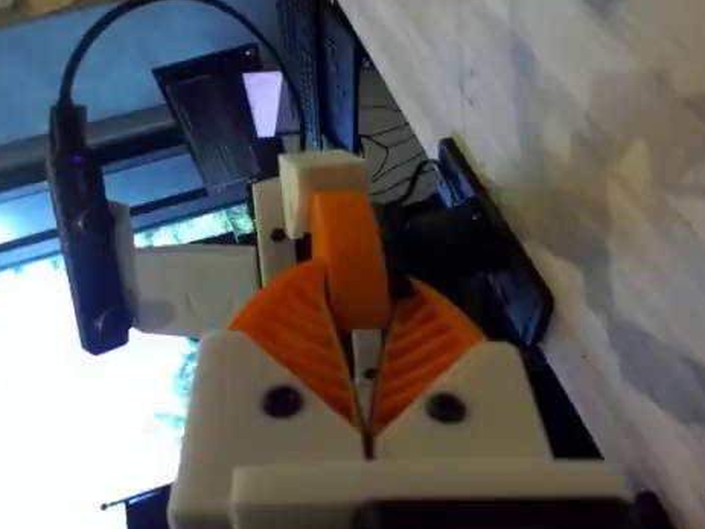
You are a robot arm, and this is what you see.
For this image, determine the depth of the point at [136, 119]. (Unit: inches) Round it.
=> 133 in.
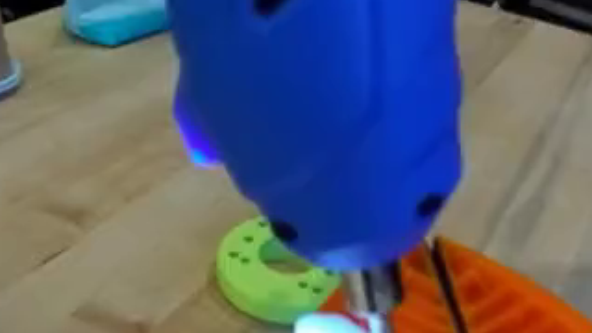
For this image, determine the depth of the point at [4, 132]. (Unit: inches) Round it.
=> 21 in.
